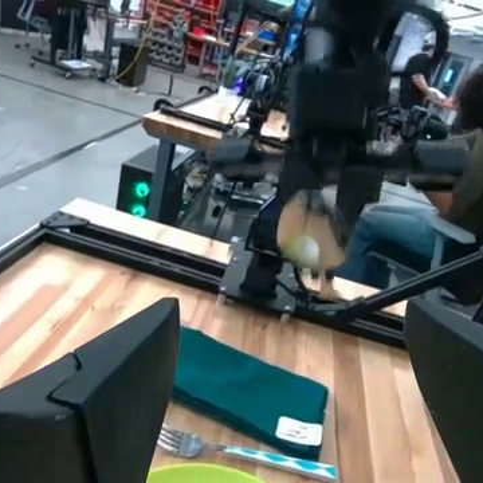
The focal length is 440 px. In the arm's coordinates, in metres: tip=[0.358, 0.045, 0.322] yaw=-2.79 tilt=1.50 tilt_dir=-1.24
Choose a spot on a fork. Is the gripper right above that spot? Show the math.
Fork: at (183, 443)
Going straight down, the gripper lands: below the picture
Offset right in the picture ~ -0.012 m
Offset up in the picture ~ 0.239 m
Picture right, in the arm's axes = (cos(yaw), sin(yaw)) = (cos(-2.79), sin(-2.79)) = (-0.939, -0.344)
Picture up, in the arm's axes = (-sin(yaw), cos(yaw)) = (0.344, -0.939)
Move = offset right * picture right + offset up * picture up = -0.012 * (-0.939, -0.344) + 0.239 * (0.344, -0.939) = (0.093, -0.220) m
New position = tip + move = (0.358, 0.045) + (0.093, -0.220) = (0.451, -0.175) m
Length of the move = sqrt(0.093**2 + (-0.220)**2) = 0.239 m
Lined up (within 0.02 m)? 0.239 >= 0.02, so no
